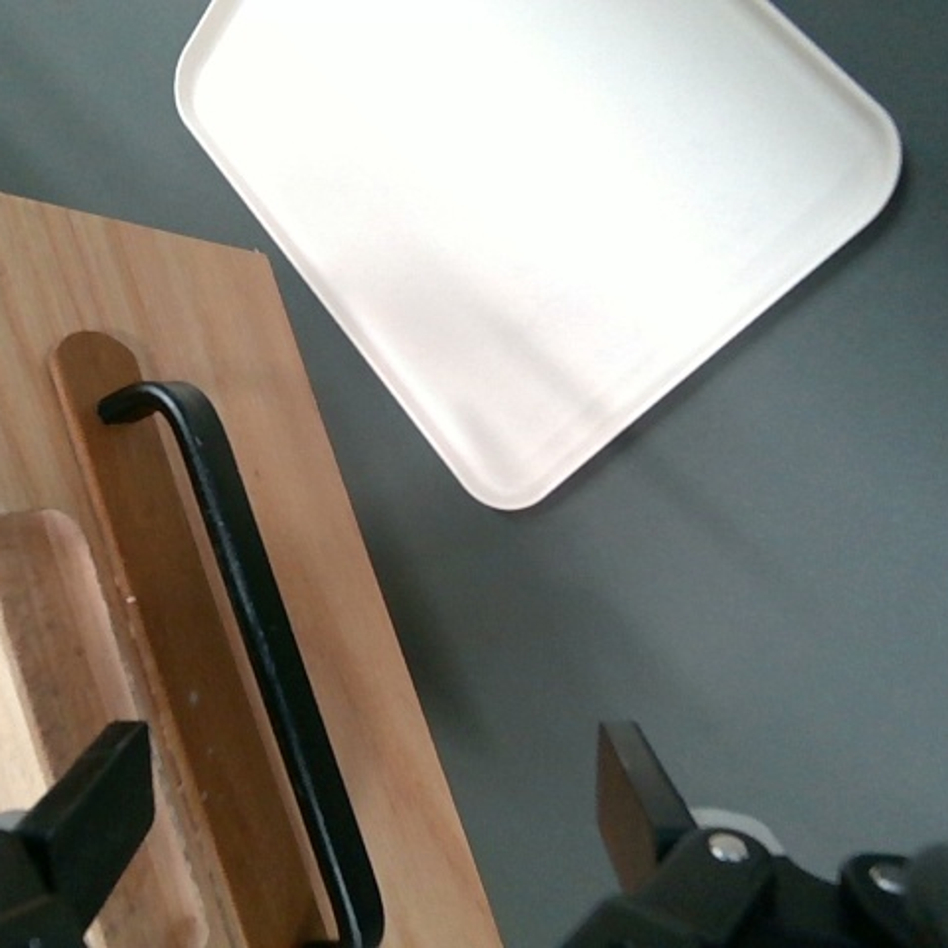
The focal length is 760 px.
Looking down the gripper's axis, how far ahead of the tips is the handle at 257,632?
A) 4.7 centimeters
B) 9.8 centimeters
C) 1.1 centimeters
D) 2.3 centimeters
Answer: D
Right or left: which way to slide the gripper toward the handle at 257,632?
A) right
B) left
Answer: B
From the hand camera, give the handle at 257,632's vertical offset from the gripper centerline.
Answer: 1.4 centimeters up.
